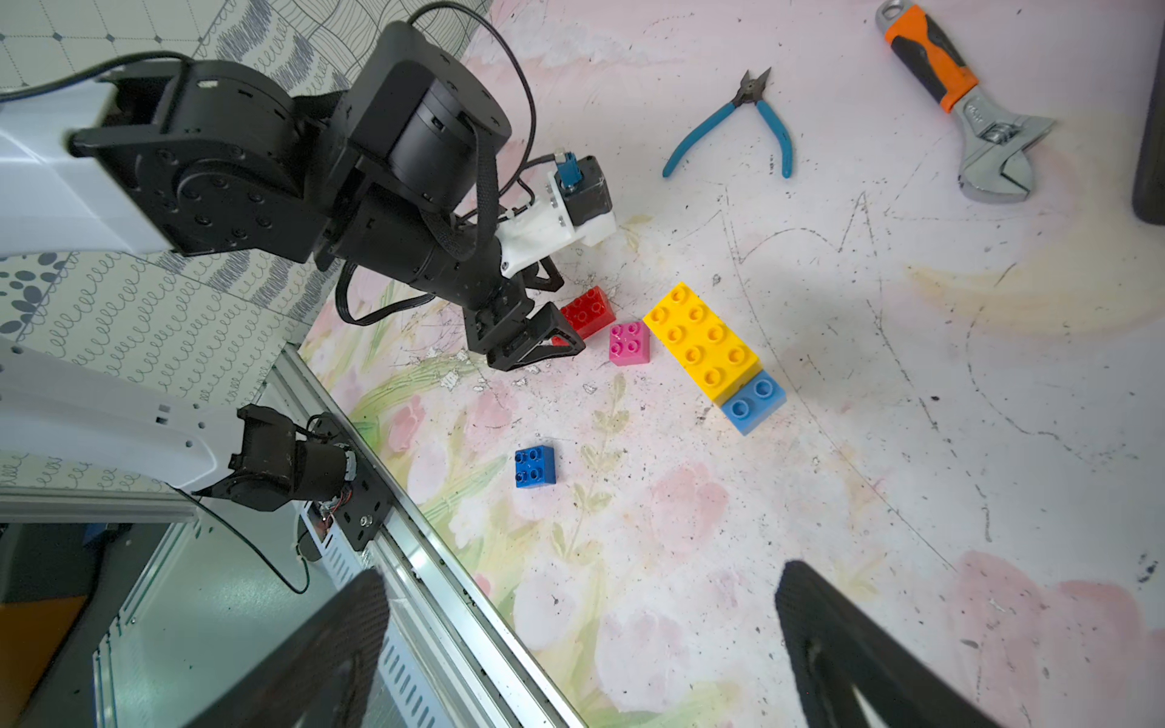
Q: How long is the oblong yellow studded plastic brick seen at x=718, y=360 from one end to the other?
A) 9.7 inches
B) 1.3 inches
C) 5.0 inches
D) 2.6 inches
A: D) 2.6 inches
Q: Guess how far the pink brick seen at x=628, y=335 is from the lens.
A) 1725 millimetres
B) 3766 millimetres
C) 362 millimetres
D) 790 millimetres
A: C) 362 millimetres
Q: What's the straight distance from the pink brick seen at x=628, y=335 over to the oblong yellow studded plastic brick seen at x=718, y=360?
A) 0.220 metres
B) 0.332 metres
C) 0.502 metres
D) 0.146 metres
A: D) 0.146 metres
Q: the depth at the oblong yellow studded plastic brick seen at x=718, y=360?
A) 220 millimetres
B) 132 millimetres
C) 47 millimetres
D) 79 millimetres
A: A) 220 millimetres
